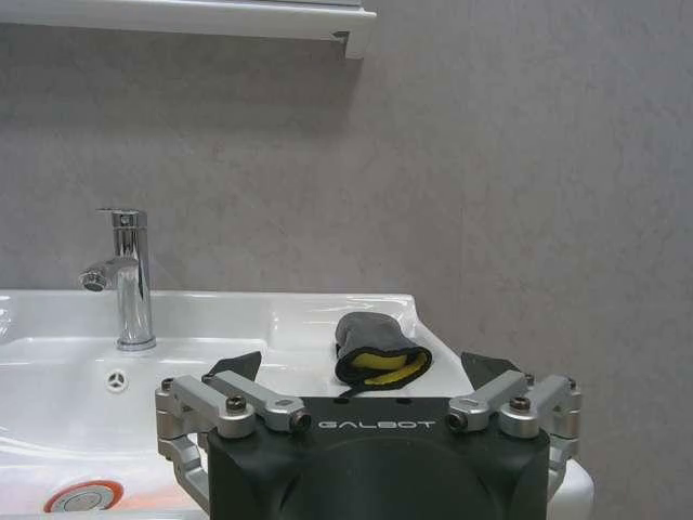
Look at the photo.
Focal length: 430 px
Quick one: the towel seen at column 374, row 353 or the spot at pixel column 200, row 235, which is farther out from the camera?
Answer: The farther one is the spot at pixel column 200, row 235.
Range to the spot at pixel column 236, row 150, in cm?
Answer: Somewhere near 63.7 cm.
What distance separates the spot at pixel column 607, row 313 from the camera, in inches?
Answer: The depth is 27.6 in.
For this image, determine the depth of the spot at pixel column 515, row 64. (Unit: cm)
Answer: It's roughly 65.4 cm from the lens.
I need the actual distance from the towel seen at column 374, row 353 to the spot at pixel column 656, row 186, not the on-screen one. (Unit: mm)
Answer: Around 582 mm, point to point.
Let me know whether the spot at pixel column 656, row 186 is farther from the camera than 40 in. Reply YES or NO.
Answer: NO
